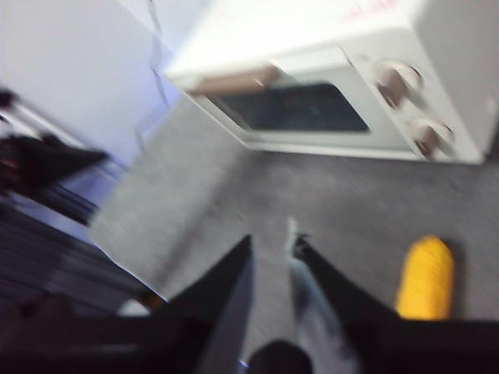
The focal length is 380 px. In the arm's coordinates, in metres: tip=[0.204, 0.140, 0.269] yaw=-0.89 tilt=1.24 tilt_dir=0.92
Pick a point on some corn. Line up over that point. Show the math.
Corn: pixel (426, 276)
Going straight down, the gripper lands: below the image
Gap right in the image ≈ 0.010 m
Gap up in the image ≈ 0.091 m
Image right, in the arm's axes = (cos(yaw), sin(yaw)) = (cos(-0.89), sin(-0.89)) = (0.629, -0.777)
Image up, in the arm's axes = (-sin(yaw), cos(yaw)) = (0.777, 0.629)
Move = gap right * image right + gap up * image up = 0.010 * (0.629, -0.777) + 0.091 * (0.777, 0.629) = (0.077, 0.049) m
Goal = tip + move = (0.204, 0.140) + (0.077, 0.049) = (0.281, 0.189) m
Length of the move = sqrt(0.077^2 + 0.049^2) = 0.091 m
Lined up before the move (within 0.02 m)? 0.091 >= 0.02, so no
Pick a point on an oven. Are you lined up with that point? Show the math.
Oven: pixel (352, 70)
Going straight down, the gripper lands: below the image
Gap right in the image ≈ 0.027 m
Gap up in the image ≈ 0.206 m
Image right, in the arm's axes = (cos(yaw), sin(yaw)) = (cos(-0.89), sin(-0.89)) = (0.629, -0.777)
Image up, in the arm's axes = (-sin(yaw), cos(yaw)) = (0.777, 0.629)
Move = gap right * image right + gap up * image up = 0.027 * (0.629, -0.777) + 0.206 * (0.777, 0.629) = (0.177, 0.109) m
Goal = tip + move = (0.204, 0.140) + (0.177, 0.109) = (0.381, 0.249) m
Length of the move = sqrt(0.177^2 + 0.109^2) = 0.208 m
Lined up (within 0.02 m)? 0.208 >= 0.02, so no
